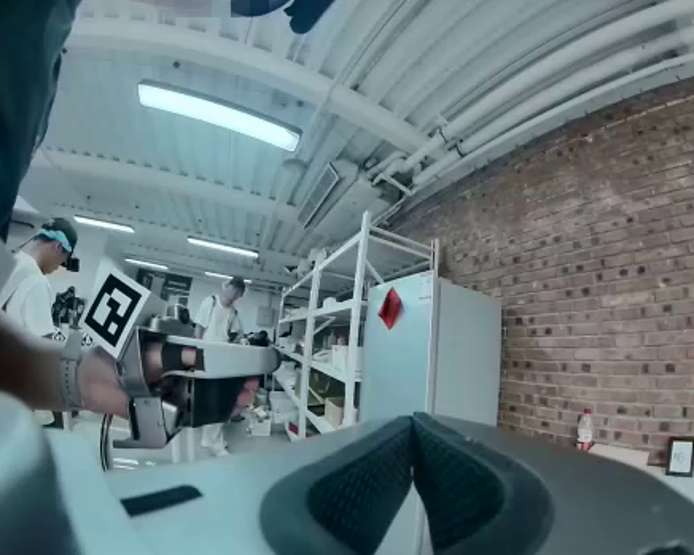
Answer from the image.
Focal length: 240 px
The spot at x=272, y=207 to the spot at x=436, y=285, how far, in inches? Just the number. 127.8
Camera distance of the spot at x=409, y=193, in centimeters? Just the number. 210.6
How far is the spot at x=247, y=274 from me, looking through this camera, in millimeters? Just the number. 4922
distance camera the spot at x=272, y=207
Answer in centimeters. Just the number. 362.8
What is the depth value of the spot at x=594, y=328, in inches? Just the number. 26.8
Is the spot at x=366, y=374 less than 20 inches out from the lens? No
